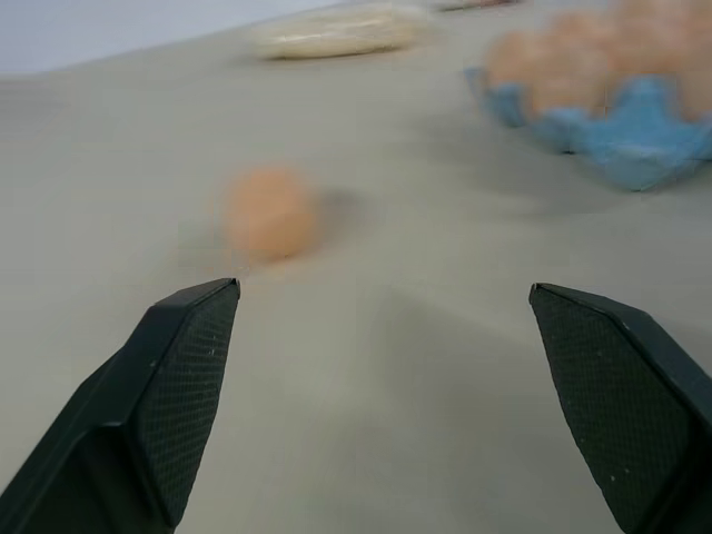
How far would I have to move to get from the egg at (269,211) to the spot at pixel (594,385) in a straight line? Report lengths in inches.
Approximately 5.4 inches
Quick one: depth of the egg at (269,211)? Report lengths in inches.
Approximately 7.1 inches
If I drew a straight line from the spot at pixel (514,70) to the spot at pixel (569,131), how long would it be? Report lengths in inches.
Approximately 2.1 inches
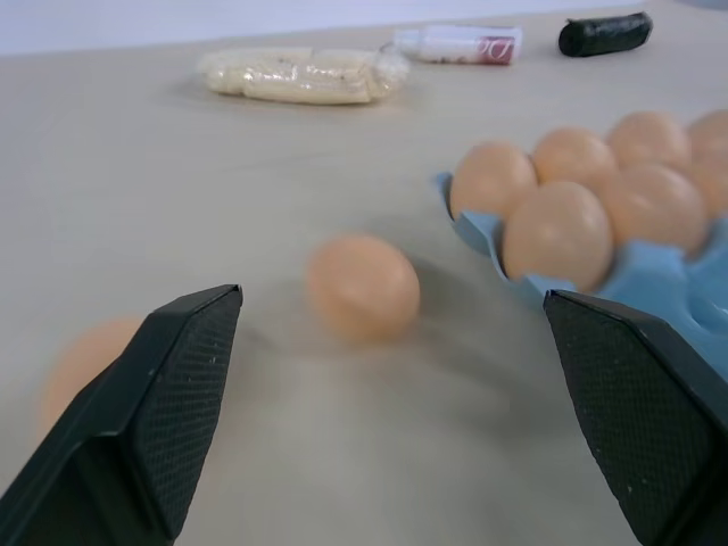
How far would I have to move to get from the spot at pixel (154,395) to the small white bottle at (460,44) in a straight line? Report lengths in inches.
Approximately 20.9 inches
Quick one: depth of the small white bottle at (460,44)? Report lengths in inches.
Approximately 19.5 inches
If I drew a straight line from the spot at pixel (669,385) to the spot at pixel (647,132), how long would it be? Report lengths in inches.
Approximately 7.8 inches
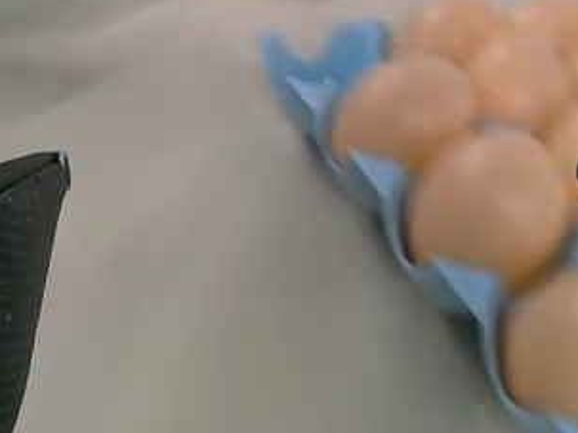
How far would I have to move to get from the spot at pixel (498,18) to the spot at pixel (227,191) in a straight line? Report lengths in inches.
Approximately 4.8 inches
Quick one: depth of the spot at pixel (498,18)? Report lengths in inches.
Approximately 10.9 inches
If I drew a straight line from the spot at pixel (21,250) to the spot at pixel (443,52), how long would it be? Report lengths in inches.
Approximately 8.4 inches
